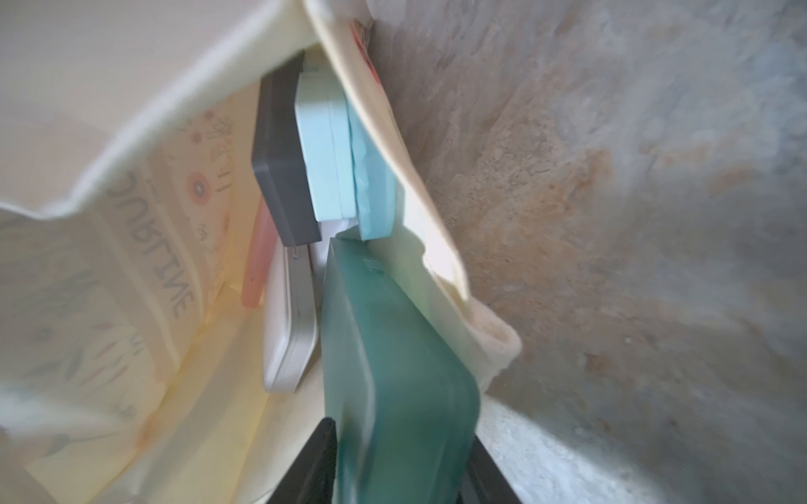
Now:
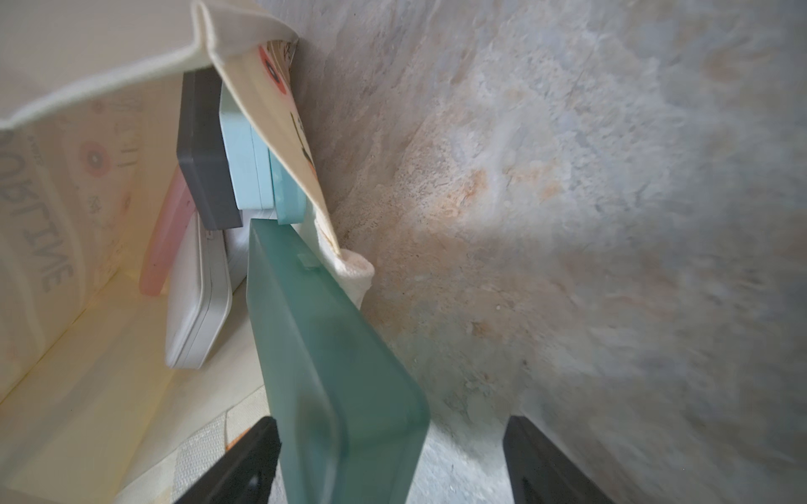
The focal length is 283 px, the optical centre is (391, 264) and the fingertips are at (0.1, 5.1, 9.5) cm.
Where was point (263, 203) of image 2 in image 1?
[344, 213]
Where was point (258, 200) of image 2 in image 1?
[339, 210]
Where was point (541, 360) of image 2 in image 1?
[705, 427]
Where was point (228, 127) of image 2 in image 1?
[305, 123]
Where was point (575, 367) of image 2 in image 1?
[772, 451]
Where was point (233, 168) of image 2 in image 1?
[311, 173]
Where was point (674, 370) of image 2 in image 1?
out of view
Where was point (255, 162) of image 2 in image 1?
[336, 164]
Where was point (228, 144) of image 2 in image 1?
[305, 145]
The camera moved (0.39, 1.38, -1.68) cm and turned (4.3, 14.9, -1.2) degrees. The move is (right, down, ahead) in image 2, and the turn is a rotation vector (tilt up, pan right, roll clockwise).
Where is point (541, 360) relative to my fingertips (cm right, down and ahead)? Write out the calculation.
Match in image 1: (705, 427)
Lens distortion: small
With the camera's turn undone = (705, 427) rotated by (-4.3, -14.9, 1.2) degrees = (581, 424)
Parallax in y = 424 - 360 = 64 px
Pixels from centre = 424 - 264 = 160 px
Depth = (focal length × move down - pixels from centre × move ahead) / parallax = (283 × 1.38 - 160 × (-1.68)) / 64 = (390.54 - (-268.8)) / 64 = 659.34 / 64 = 10.3 cm
Right of the camera ≈ 5.5 cm
Down from the camera ≈ 3.3 cm
From the fingertips = (right, down, depth) - fingertips = (5.5, 3.3, 10.3) - (0.1, 5.1, 9.5) = (5.4, -1.8, 0.8) cm
Between the fingers? no
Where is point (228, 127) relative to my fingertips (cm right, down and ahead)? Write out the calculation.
Match in image 1: (305, 123)
Lens distortion: small, but non-square pixels can throw off triangulation
Estimated depth ≈ 14.3 cm
Right of the camera ≈ -8.3 cm
Down from the camera ≈ -6.5 cm
From the fingertips = (right, down, depth) - fingertips = (-8.3, -6.5, 14.3) - (0.1, 5.1, 9.5) = (-8.4, -11.6, 4.8) cm
Between the fingers? no
